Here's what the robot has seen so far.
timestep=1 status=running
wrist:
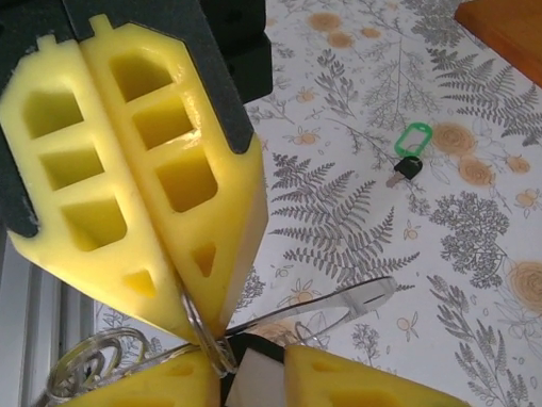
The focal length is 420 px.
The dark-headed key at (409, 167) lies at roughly 14.1 in from the camera.
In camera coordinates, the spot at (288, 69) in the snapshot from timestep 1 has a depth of 17.4 in.
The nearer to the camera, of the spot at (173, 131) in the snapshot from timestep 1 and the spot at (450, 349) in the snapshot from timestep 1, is the spot at (173, 131) in the snapshot from timestep 1.
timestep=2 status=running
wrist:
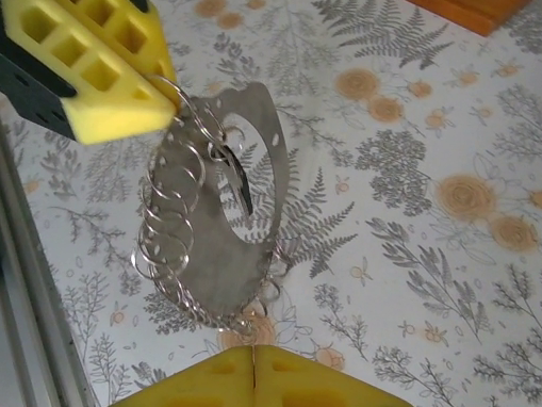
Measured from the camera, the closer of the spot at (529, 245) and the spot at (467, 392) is the spot at (467, 392).
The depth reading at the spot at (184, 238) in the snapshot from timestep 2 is 6.9 in.
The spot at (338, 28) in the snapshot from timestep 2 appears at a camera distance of 17.4 in.
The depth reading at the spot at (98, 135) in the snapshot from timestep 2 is 5.9 in.
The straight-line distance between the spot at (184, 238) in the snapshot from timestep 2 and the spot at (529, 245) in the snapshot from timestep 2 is 9.9 in.
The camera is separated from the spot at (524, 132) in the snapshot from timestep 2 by 13.7 in.
